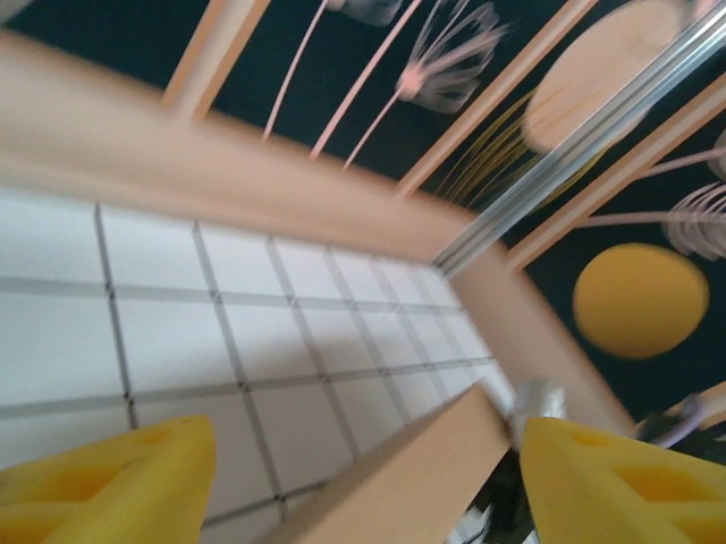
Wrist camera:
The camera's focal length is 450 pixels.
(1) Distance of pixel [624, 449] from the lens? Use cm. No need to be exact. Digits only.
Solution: 7
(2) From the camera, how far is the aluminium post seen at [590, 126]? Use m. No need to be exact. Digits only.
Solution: 0.75
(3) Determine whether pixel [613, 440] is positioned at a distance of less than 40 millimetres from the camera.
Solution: no
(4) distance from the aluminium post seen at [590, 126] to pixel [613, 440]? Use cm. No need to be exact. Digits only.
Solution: 80
